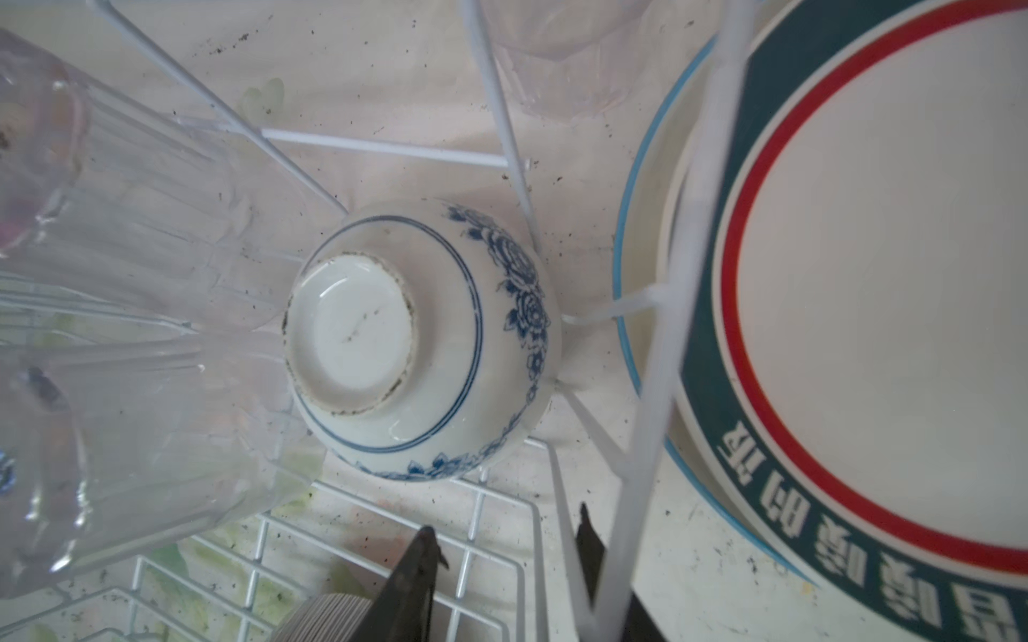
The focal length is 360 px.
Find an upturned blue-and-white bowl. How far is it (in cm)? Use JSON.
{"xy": [423, 344], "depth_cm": 10.3}
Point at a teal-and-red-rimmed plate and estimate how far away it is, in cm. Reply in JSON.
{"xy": [890, 279], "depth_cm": 11.8}
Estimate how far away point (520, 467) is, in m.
0.178
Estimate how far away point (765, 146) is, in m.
0.119
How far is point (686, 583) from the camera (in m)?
0.158
